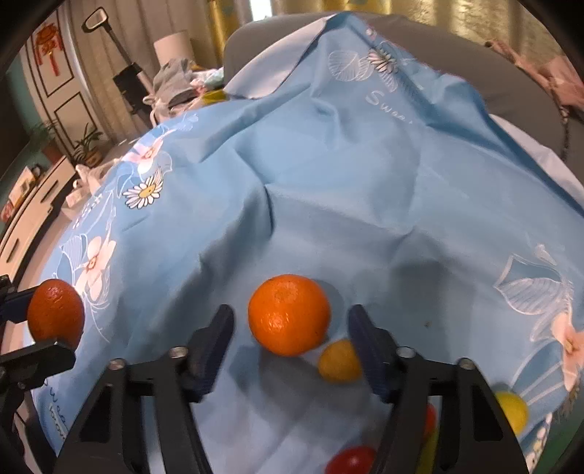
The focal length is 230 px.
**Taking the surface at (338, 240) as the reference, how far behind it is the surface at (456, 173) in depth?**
Roughly 4.3 cm farther from the camera.

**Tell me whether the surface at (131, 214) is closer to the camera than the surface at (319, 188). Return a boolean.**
false

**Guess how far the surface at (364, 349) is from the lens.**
About 8.5 cm.

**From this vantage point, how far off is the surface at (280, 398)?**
Maybe 11.1 cm.

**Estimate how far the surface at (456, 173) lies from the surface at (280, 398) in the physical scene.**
roughly 27.6 cm

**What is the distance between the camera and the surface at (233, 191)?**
It's about 16.8 cm away.

